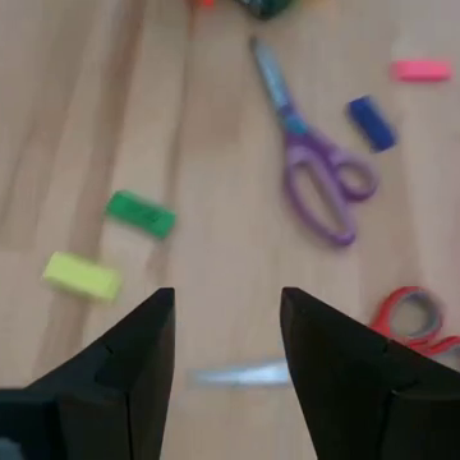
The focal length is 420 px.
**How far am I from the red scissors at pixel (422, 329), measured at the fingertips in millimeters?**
about 238 millimetres

